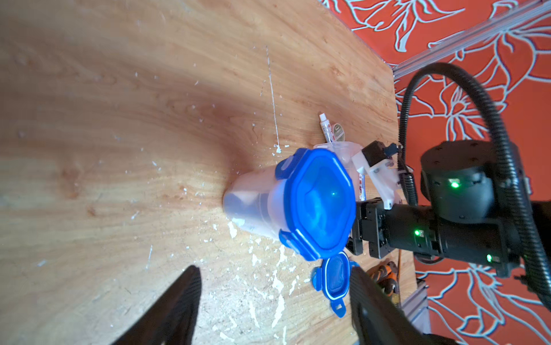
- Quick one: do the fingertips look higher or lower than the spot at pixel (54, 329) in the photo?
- higher
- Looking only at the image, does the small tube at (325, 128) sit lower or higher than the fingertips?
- higher
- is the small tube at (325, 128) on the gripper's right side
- yes
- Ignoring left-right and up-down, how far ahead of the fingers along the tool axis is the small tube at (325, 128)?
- 314 mm
